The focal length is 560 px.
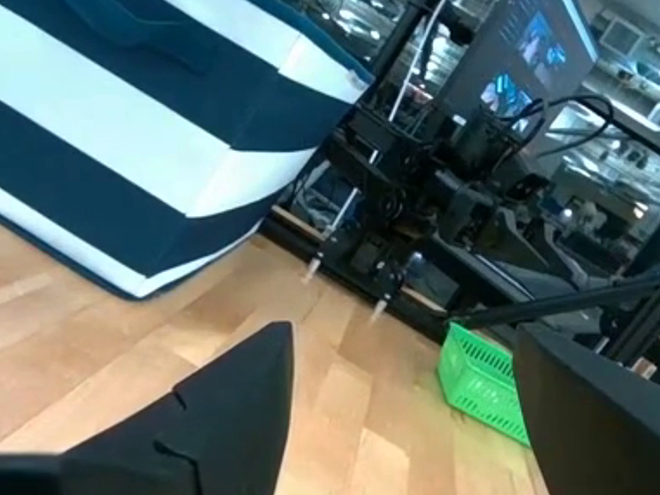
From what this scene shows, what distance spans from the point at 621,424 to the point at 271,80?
306 millimetres

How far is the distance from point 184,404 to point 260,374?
0.52 inches

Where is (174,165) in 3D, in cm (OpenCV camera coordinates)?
(-10.3, -5.4, 37.4)

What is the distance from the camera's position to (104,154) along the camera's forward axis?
0.379 metres

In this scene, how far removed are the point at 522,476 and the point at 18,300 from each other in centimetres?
39.2

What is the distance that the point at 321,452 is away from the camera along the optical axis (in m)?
0.354

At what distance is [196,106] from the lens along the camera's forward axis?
356 millimetres

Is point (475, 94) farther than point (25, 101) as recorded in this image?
Yes

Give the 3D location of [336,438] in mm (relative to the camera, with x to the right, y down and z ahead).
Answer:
(5, 128, 375)

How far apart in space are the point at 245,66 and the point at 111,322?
18.8 cm

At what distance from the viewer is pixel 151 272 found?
0.402m

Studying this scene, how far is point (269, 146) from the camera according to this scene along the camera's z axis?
1.372 ft

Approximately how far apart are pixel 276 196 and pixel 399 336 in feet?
0.614

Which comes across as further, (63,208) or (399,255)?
(399,255)

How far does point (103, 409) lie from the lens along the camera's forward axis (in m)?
0.302

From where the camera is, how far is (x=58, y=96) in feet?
1.225

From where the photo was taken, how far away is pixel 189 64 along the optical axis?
346 mm

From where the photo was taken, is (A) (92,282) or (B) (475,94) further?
(B) (475,94)

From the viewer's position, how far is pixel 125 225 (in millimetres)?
395

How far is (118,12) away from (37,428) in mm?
242

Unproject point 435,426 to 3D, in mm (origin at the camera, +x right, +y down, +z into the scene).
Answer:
(85, 144, 448)
